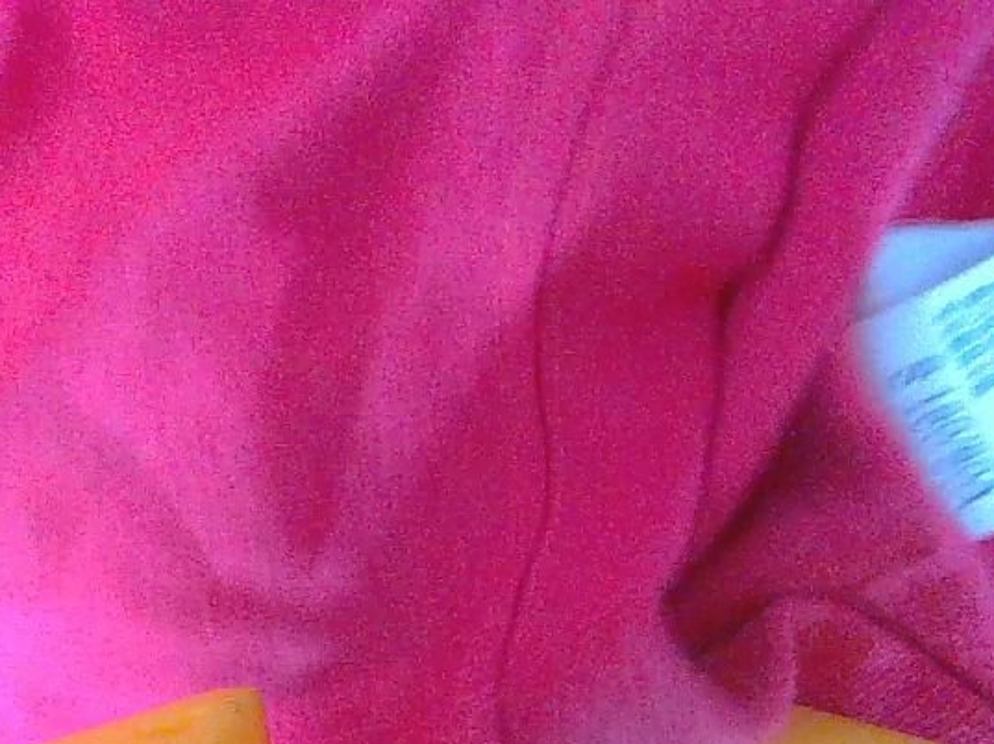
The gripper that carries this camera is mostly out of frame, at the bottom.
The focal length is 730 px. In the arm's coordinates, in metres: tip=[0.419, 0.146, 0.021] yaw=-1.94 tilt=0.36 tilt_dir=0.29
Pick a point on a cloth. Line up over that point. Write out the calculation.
Cloth: pixel (369, 361)
Going straight down, the gripper lands at: (477, 695)
Error right in the image ~ -0.017 m
Error up in the image ~ 0.046 m
Image right, in the arm's axes = (cos(yaw), sin(yaw)) = (cos(-1.94), sin(-1.94)) = (-0.361, -0.933)
Image up, in the arm's axes = (-sin(yaw), cos(yaw)) = (0.933, -0.361)
Move = error right * image right + error up * image up = -0.017 * (-0.361, -0.933) + 0.046 * (0.933, -0.361) = (0.049, -0.001) m
Goal = tip + move = (0.419, 0.146) + (0.049, -0.001) = (0.468, 0.145) m
Distance to move = sqrt(0.049**2 + (-0.001)**2) = 0.049 m
Lined up before the move (within 0.02 m)? 0.049 >= 0.02, so no
